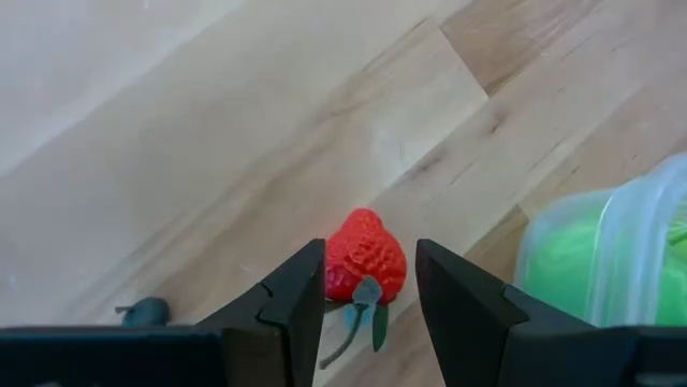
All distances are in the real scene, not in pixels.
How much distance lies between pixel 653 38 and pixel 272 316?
22.2 centimetres

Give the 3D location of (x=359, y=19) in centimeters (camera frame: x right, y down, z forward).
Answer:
(0.5, -7.4, 14.4)

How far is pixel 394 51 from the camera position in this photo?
5.80 inches

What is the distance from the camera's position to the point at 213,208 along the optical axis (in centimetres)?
13.3

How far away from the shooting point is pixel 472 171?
0.503ft

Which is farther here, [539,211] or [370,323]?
[539,211]

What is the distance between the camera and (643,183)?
9.1 centimetres

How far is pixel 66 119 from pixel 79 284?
0.197 feet

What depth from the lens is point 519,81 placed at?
0.16m

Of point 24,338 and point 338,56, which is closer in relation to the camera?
point 24,338

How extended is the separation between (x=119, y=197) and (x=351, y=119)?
93mm

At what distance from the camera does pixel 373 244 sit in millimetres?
125

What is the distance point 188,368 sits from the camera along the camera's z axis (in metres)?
0.04

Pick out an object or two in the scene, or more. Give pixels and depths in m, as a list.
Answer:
- red strawberry (365,263): 0.122 m

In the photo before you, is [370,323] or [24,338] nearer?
[24,338]

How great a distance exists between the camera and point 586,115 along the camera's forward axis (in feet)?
0.54

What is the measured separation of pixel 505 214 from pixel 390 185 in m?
0.06

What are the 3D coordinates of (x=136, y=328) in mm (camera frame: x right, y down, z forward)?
(-21, 13, 35)
